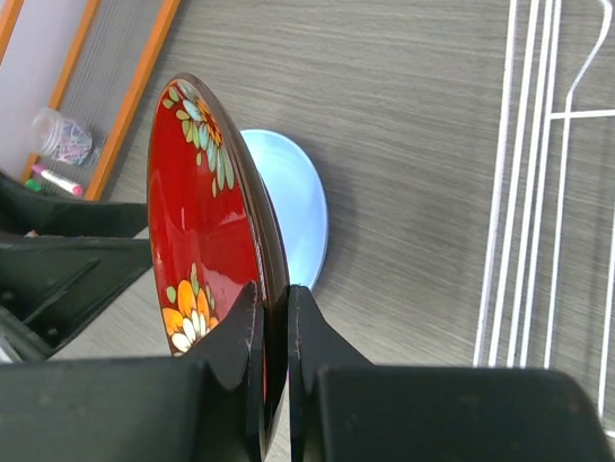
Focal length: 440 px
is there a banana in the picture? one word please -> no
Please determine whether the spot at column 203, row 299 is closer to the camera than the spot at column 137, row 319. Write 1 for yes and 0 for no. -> 1
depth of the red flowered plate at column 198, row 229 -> 204 mm
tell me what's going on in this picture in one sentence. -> a black gripper is holding a red plate with a floral pattern above a grey wood-look surface, with a light blue plate behind it and a white wire rack off to the right.
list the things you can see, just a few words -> red floral plate, light blue plate, white wire rack, clear container, pink marker, black gripper
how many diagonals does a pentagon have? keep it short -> five diagonals
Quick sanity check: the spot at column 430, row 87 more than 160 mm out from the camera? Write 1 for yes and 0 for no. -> 1
